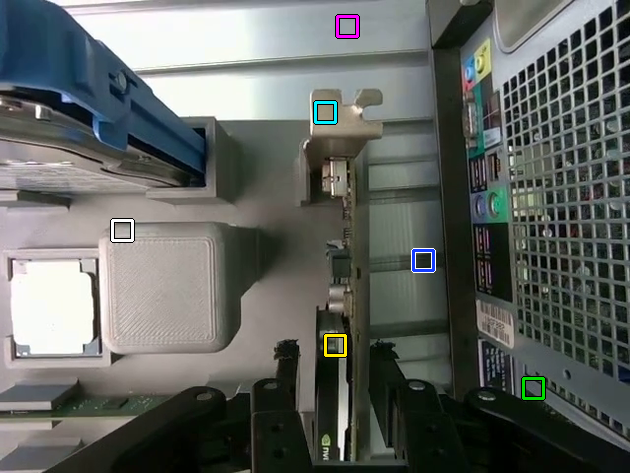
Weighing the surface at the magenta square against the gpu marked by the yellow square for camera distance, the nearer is the gpu marked by the yellow square.
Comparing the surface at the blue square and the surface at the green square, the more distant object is the surface at the blue square.
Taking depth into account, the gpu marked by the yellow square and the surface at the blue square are 4.0 inches apart.
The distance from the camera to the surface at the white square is 3.3 inches.
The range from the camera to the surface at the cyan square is 4.0 inches.
